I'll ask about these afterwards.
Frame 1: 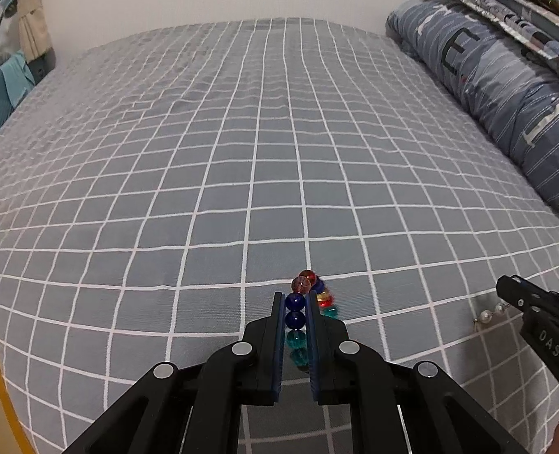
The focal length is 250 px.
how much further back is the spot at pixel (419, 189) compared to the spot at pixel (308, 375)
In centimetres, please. My estimate is 12.4 cm.
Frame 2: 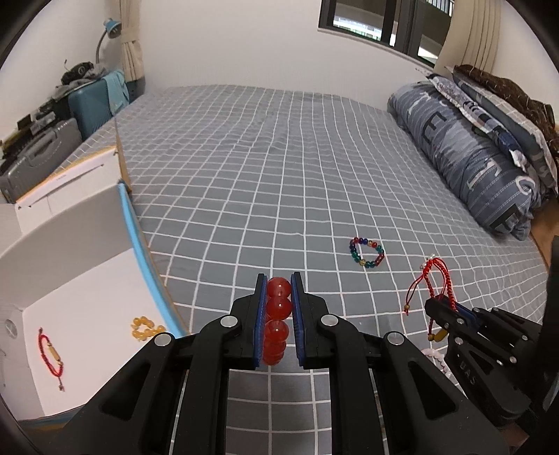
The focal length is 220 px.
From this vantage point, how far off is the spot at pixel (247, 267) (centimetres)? It's about 30.3 cm away.
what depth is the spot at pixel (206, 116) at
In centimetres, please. Its depth is about 72.9 cm.
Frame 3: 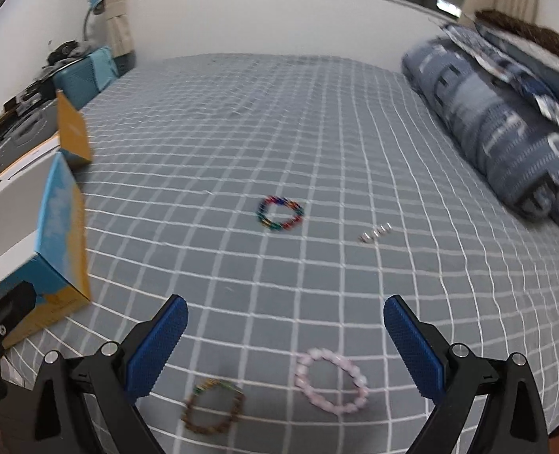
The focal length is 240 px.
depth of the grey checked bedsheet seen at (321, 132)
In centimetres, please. Estimated at 54.4 cm.
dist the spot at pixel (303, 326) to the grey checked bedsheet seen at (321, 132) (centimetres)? Close to 45.6 cm.
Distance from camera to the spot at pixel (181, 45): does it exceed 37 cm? yep
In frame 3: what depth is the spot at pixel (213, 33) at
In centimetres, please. 86.8 cm.
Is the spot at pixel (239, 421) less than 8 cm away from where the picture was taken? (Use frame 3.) nope
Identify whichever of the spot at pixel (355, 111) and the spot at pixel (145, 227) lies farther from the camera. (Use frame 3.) Probably the spot at pixel (355, 111).
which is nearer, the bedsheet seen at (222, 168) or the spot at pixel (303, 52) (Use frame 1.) The bedsheet seen at (222, 168) sits closer.
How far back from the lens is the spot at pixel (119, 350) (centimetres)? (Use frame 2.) Depth: 18.4 cm.
